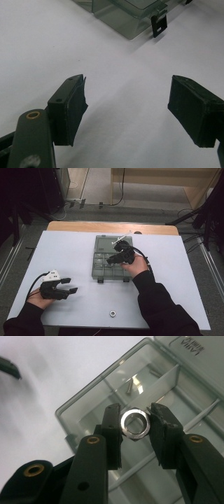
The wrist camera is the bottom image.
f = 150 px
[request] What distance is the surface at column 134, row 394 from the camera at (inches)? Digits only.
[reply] 7.5
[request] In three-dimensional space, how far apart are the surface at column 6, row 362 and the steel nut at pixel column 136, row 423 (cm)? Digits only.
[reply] 19.1
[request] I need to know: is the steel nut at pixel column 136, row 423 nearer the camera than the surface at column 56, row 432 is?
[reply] Yep.
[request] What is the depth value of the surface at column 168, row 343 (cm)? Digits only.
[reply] 17.1
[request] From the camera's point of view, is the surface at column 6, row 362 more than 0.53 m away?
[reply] Nope.
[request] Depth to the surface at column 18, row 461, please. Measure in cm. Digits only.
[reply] 21.9
